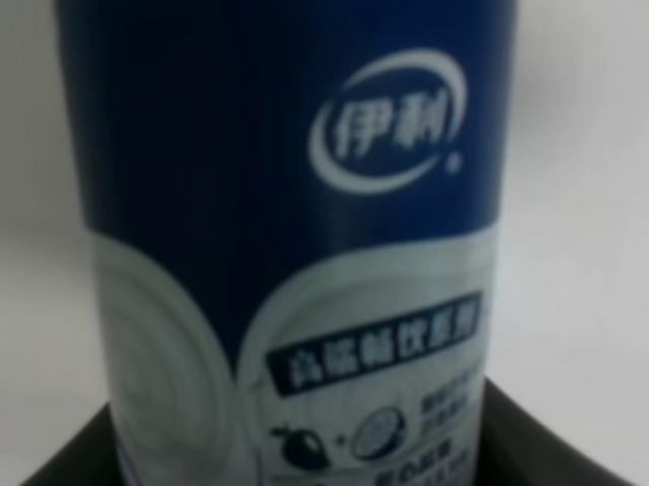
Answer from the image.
Which object has the greater depth, point (615, 451) or point (28, 332)? Tell me briefly. Answer: That would be point (615, 451).
Point (617, 354) is how far from the camera? Tell me briefly. Answer: Close to 0.17 meters.
Point (22, 417): less than 0.066 meters from camera? Answer yes or no. Answer: no
From this vantage point, how far off is point (51, 414)? Tell me briefly. Answer: Roughly 0.16 meters from the viewpoint.
Could you tell me how far apart point (51, 414) and point (615, 451) really are? Tell me briefly. Answer: Approximately 0.15 meters.
How far from point (617, 354) is point (28, 332)? Tell me briefly. Answer: I get 0.15 meters.
Give me the range from the camera to point (597, 248). Tell me briefly. Answer: That's 0.16 meters.
What's the z-distance of point (494, 336) from the camera? Tell me briefly. Answer: Point (494, 336) sits about 0.16 meters away.
